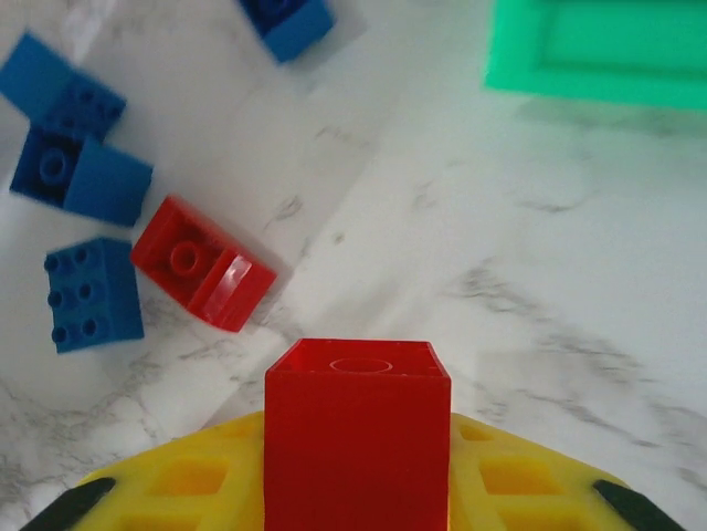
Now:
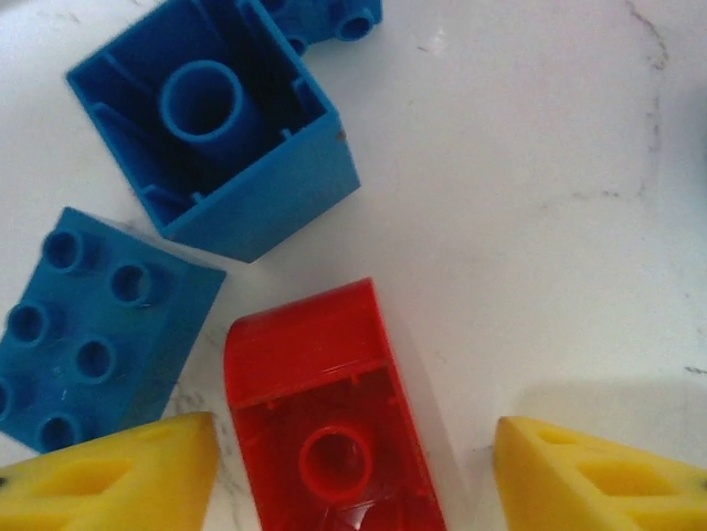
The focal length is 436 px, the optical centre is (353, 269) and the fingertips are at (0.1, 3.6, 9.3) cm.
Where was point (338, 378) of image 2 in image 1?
[167, 226]
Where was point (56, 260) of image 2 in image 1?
[53, 269]
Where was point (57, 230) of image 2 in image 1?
[48, 259]
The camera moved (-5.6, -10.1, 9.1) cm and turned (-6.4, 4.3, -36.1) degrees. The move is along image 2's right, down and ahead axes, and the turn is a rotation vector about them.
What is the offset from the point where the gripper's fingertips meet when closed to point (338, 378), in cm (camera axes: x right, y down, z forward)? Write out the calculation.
Match in image 1: (167, 226)
Lens distortion: small
Corrected for the turn = (167, 226) rotated by (6.4, -4.3, 36.1) degrees = (204, 58)
Disparity in y = 58 - 378 = -320 px
Pixels from centre = 58 - 269 = -211 px
Depth = (focal length * move down - pixels from centre * move ahead) / disparity = (436 * (-10.1) - (-211) * 9.1) / (-320) = (-4403.6 - (-1920.1)) / (-320) = -2483.5 / (-320) = 7.8 cm
Right of the camera = (x - centre x) * depth / focal length = (338 - 353) * 7.8 / 436 = -0.3 cm
Down from the camera = (y - centre y) * depth / focal length = (378 - 269) * 7.8 / 436 = 1.9 cm
Offset = (right, down, depth) - fingertips = (-0.3, 1.9, 7.8) - (0.1, 3.6, 9.3) = (-0.4, -1.7, -1.5) cm
Between the fingers? no
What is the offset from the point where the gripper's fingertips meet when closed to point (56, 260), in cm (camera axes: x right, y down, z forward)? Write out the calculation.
Match in image 1: (53, 269)
Lens distortion: small
Corrected for the turn = (53, 269) rotated by (6.4, -4.3, 36.1) degrees = (73, 19)
Disparity in y = 19 - 260 = -241 px
Pixels from centre = 19 - 269 = -250 px
Depth = (focal length * move down - pixels from centre * move ahead) / disparity = (436 * (-10.1) - (-250) * 9.1) / (-241) = (-4403.6 - (-2275)) / (-241) = -2128.6 / (-241) = 8.8 cm
Right of the camera = (x - centre x) * depth / focal length = (56 - 353) * 8.8 / 436 = -6.0 cm
Down from the camera = (y - centre y) * depth / focal length = (260 - 269) * 8.8 / 436 = -0.2 cm
Offset = (right, down, depth) - fingertips = (-6.0, -0.2, 8.8) - (0.1, 3.6, 9.3) = (-6.1, -3.8, -0.5) cm
Between the fingers? no
